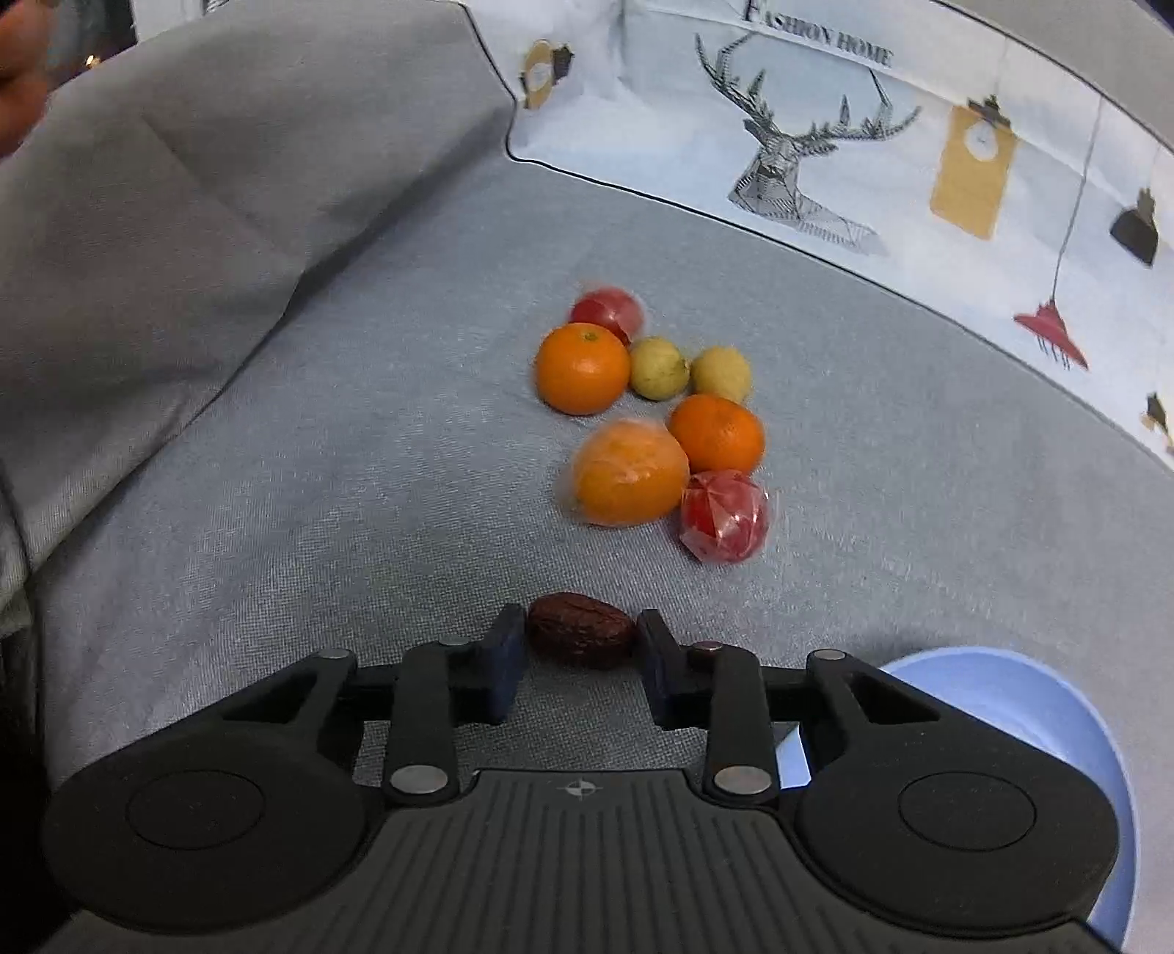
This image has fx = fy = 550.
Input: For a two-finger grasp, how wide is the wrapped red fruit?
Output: 0.030 metres.
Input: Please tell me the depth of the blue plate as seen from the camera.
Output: 0.140 metres.
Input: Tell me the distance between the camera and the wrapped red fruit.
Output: 0.173 metres.
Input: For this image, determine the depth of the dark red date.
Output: 0.157 metres.
